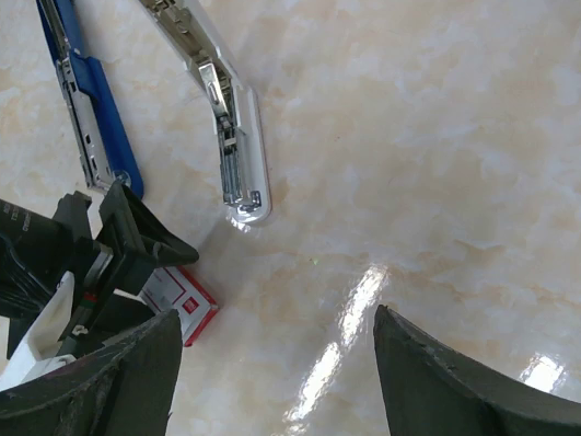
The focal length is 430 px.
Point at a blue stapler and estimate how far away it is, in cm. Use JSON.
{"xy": [108, 162], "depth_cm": 36.2}
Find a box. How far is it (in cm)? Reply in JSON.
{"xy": [170, 288], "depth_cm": 31.7}
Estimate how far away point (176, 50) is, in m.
0.28
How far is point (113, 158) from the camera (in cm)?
36.1
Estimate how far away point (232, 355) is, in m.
0.31
